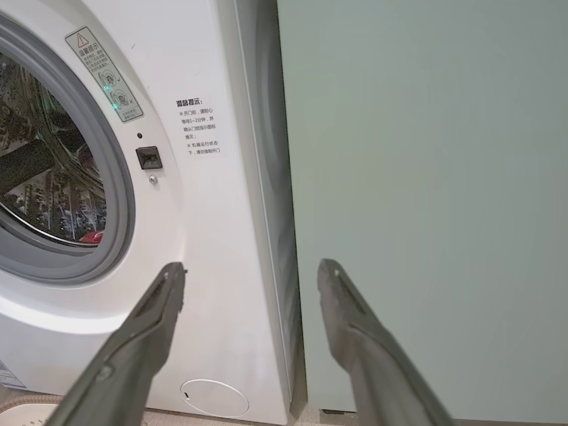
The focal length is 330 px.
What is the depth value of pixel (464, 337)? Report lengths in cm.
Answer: 38.4
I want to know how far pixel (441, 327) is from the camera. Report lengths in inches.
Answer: 14.9
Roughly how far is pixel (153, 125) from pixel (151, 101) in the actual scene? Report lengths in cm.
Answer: 3.2
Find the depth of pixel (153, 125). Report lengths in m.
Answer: 0.294
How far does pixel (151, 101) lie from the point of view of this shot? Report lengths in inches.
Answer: 10.4
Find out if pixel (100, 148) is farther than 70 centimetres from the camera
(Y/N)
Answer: N
